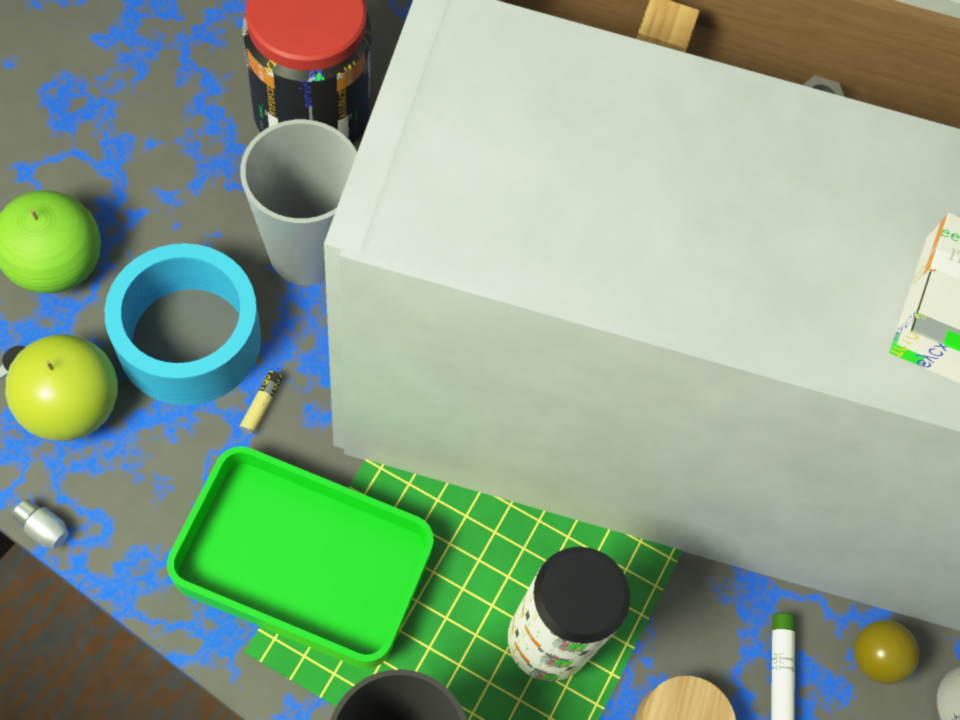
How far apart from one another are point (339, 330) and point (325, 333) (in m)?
0.208

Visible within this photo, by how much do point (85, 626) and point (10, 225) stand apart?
972mm

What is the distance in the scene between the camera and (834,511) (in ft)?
2.320

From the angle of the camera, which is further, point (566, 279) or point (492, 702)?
point (492, 702)

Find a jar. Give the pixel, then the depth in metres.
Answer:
(309, 62), 0.826 metres

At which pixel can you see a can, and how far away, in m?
(568, 613), 0.679 m

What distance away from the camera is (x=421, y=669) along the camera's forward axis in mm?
793

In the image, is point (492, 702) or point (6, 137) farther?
point (6, 137)

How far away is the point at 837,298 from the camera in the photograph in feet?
1.973

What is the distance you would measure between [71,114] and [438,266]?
0.460 m

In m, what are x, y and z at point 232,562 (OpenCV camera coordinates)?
(-0.157, 0.128, 0.805)

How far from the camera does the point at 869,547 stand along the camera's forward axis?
743 millimetres

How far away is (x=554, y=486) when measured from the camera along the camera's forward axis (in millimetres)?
793

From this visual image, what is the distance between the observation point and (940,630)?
0.835 m

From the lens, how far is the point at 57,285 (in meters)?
0.839

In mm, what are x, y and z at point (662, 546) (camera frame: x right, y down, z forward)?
(120, 123, 838)

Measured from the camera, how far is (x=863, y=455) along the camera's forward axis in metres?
0.631

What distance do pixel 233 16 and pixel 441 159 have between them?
434mm

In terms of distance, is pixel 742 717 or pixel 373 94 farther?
pixel 373 94
